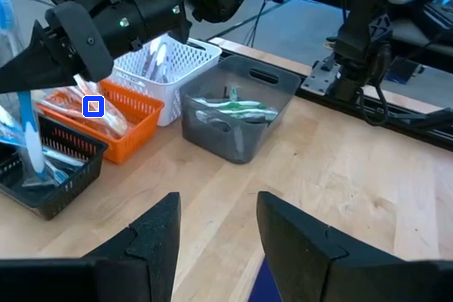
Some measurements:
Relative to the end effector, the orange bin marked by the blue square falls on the left.
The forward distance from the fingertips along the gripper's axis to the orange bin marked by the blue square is 12 inches.
